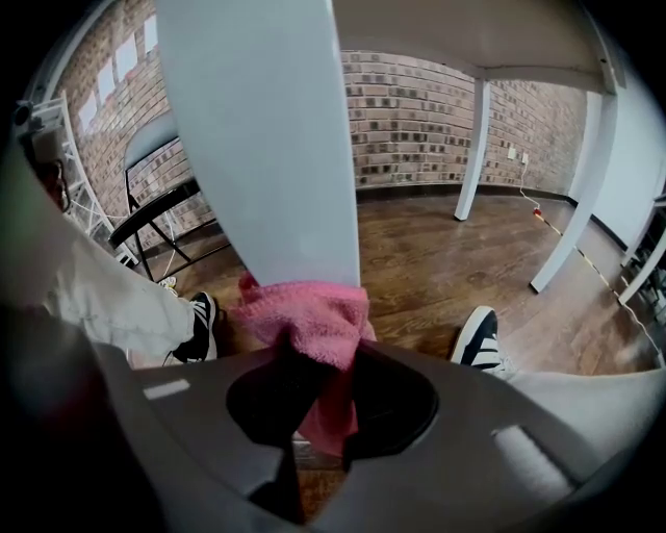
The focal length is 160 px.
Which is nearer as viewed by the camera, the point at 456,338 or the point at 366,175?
the point at 456,338

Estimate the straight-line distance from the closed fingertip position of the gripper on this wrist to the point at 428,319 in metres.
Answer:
0.38

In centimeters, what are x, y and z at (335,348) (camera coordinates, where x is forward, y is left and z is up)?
(7.8, 0.1, -4.6)

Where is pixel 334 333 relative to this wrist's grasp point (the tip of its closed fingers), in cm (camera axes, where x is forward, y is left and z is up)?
(-2.6, -0.5, 1.4)

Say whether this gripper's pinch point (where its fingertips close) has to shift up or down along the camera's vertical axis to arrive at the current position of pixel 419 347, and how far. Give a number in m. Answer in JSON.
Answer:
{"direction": "down", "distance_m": 0.150}

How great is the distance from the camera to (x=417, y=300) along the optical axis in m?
0.42

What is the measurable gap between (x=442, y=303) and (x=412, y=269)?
5.99 inches

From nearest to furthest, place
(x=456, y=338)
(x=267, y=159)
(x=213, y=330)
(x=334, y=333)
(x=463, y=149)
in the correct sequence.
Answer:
(x=267, y=159) → (x=334, y=333) → (x=456, y=338) → (x=213, y=330) → (x=463, y=149)

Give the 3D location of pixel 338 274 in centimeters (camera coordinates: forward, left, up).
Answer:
(9.2, -0.1, -0.7)

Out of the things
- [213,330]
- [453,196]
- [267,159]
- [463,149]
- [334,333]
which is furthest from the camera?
[453,196]

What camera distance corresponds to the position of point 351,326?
0.276ft

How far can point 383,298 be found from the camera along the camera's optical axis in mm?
442

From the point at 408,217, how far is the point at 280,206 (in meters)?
0.82

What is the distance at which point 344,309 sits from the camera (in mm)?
86

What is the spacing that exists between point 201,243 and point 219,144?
4.052 feet

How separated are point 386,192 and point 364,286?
2.248 ft

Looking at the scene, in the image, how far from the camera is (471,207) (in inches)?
30.97

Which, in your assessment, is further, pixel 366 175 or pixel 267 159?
pixel 366 175

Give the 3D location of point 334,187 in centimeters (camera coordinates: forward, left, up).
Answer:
(6.5, 0.1, 3.2)

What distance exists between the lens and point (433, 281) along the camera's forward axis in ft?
1.49

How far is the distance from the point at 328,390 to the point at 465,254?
0.68 m

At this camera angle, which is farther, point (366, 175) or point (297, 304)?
point (366, 175)

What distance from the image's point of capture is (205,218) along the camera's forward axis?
33.91 inches

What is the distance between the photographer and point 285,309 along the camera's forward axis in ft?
0.28

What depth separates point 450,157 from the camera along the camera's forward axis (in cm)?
76.1

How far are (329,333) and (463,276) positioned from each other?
1.855 ft

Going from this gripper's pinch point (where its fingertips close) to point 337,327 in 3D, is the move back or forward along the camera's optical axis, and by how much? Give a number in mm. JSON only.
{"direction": "back", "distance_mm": 26}
